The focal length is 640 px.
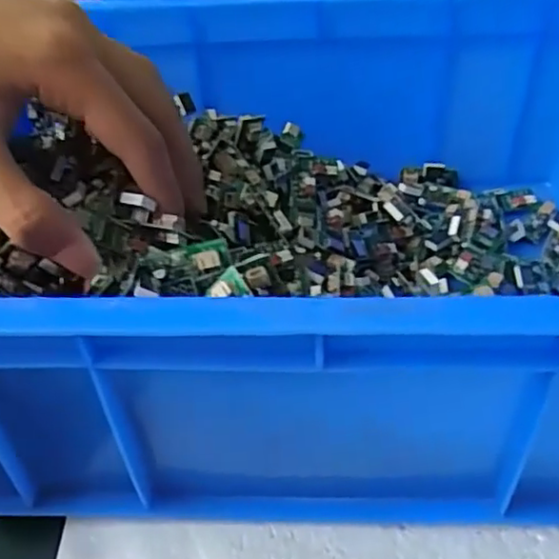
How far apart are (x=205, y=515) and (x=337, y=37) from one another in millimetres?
269

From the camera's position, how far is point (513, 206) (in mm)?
404

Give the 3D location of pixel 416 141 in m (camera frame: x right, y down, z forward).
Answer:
(0.090, -0.089, 0.422)

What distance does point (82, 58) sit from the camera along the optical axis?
0.231m

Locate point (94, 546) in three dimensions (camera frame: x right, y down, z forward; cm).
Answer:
(-7.8, 11.3, 26.5)

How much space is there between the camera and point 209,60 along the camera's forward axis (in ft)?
1.291

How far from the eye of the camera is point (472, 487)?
264 millimetres

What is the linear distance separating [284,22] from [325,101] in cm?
5.7

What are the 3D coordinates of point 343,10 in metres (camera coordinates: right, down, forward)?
(0.036, -0.148, 0.362)

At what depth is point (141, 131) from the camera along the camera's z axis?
0.249 metres

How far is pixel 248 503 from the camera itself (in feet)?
0.880

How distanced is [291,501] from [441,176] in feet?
0.807

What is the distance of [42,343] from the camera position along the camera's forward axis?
20.4 cm

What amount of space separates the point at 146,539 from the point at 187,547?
18 mm

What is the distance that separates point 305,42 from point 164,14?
82 mm

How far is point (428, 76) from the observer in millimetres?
388

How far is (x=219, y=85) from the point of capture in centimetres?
40.7
